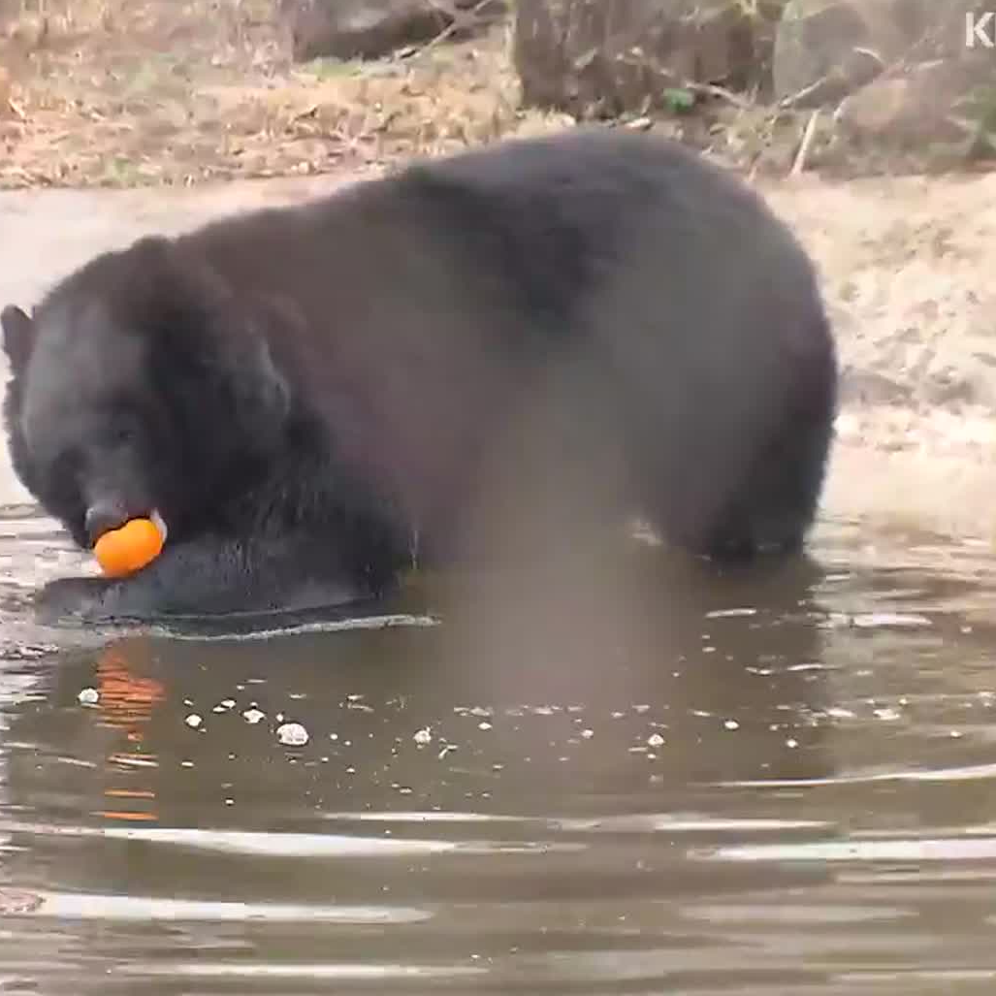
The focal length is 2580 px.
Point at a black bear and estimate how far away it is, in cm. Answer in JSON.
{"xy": [427, 376], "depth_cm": 391.5}
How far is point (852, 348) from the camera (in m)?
4.071
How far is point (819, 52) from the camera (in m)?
3.823
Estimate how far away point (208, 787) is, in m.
3.113
